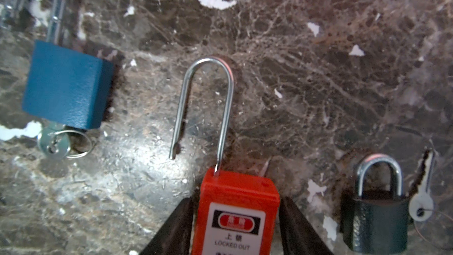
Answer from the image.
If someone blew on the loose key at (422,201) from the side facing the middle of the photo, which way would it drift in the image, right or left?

right

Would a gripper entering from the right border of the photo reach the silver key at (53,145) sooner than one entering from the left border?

no

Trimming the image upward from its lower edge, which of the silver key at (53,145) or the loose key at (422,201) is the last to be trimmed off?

the silver key

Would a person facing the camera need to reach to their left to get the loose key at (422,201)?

yes

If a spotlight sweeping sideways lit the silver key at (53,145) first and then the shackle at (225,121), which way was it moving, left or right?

right

